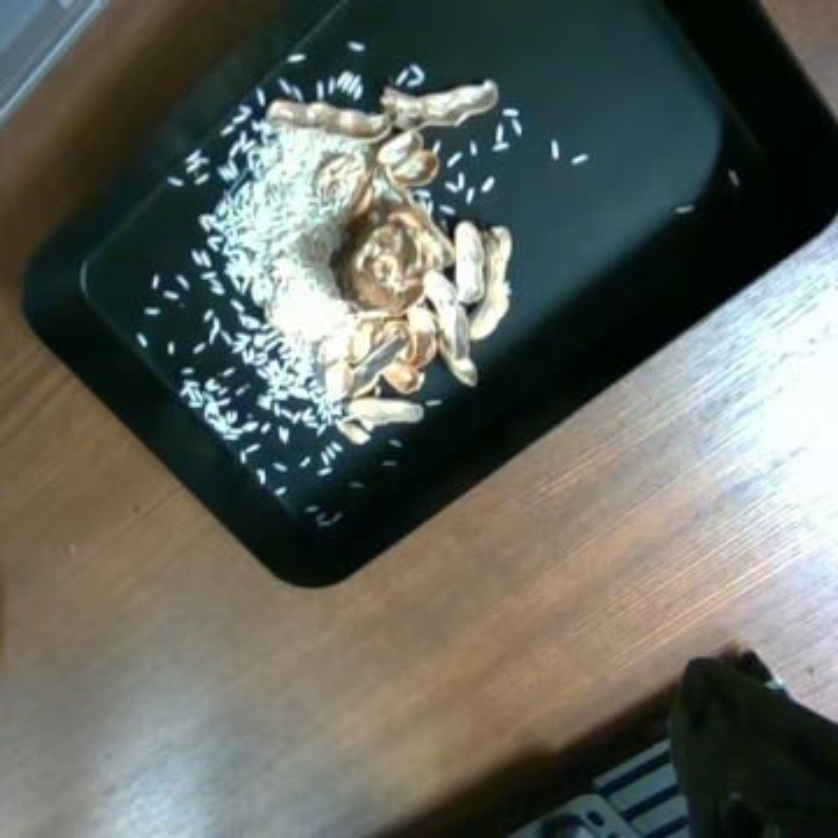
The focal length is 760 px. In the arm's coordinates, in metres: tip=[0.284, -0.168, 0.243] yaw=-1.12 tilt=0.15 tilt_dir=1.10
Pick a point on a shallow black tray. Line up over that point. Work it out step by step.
Shallow black tray: at (666, 91)
Going straight down, the gripper lands at: (363, 326)
Gap right in the image ~ 0.114 m
Gap up in the image ~ 0.093 m
Image right, in the arm's axes = (cos(yaw), sin(yaw)) = (cos(-1.12), sin(-1.12)) = (0.436, -0.900)
Image up, in the arm's axes = (-sin(yaw), cos(yaw)) = (0.900, 0.436)
Move = gap right * image right + gap up * image up = 0.114 * (0.436, -0.900) + 0.093 * (0.900, 0.436) = (0.133, -0.062) m
Goal = tip + move = (0.284, -0.168) + (0.133, -0.062) = (0.417, -0.230) m
Length of the move = sqrt(0.133**2 + (-0.062)**2) = 0.147 m
Lined up before moving (within 0.02 m)? 0.147 >= 0.02, so no
